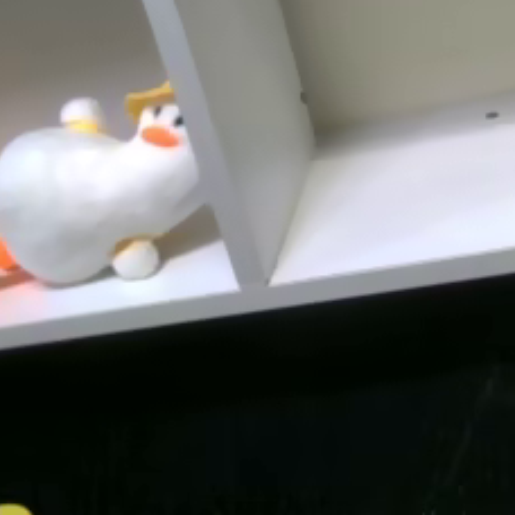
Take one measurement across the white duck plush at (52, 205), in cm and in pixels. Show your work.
Actual size: about 7.6 cm
Endpoints: (39, 129), (66, 283)
Size in pixels = sqrt((66 - 39)^2 + (283 - 129)^2) = 156 px
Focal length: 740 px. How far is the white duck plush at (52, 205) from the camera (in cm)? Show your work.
Distance from the camera = focal length * actual size / size in pixels = 740 * 7.6 / 156 = 36.1 cm
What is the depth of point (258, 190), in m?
0.34
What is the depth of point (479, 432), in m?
0.34
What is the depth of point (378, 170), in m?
0.41
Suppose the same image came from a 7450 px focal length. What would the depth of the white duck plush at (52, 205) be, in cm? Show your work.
Distance from the camera = focal length * actual size / size in pixels = 7450 * 7.6 / 156 = 362.9 cm
